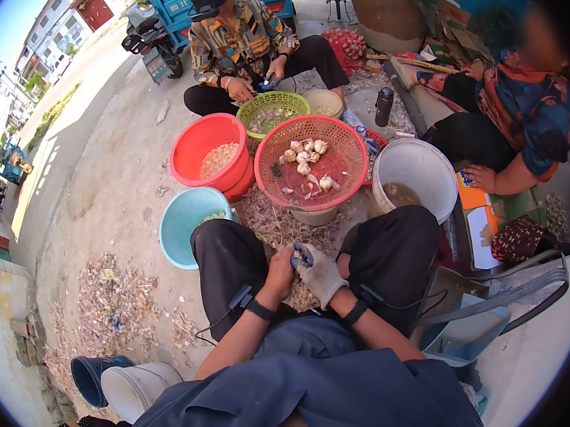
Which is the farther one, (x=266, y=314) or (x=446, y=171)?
(x=446, y=171)

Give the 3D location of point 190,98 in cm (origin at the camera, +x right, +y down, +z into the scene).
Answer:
(-42.0, -51.6, 81.9)

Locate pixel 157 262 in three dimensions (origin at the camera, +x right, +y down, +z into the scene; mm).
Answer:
(-691, 275, 1029)

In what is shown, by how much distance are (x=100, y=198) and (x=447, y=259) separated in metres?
2.234

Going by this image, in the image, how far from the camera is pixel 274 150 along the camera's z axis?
0.754 metres

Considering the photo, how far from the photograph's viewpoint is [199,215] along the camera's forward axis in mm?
908

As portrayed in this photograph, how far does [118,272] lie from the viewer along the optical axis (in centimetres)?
106.5

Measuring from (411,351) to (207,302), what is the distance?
1.525ft

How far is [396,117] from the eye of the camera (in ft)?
3.411

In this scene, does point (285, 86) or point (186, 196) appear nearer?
point (186, 196)

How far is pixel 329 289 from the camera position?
1.417 ft

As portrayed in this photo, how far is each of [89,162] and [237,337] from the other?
2.333m

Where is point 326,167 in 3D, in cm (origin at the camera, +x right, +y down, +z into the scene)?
(14.9, -16.4, 76.1)

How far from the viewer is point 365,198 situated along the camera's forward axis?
3.140ft

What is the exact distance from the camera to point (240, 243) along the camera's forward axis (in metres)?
0.507

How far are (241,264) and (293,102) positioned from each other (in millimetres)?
788

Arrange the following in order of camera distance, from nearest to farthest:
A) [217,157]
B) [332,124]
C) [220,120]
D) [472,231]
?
[472,231] < [332,124] < [220,120] < [217,157]

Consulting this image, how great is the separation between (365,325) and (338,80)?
99.2cm

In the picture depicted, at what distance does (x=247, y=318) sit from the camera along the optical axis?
1.358 feet

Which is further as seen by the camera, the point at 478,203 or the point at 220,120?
the point at 220,120

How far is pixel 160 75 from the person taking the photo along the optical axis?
4.406ft

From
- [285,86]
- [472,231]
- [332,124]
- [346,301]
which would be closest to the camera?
[346,301]

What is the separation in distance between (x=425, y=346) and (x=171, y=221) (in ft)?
3.278
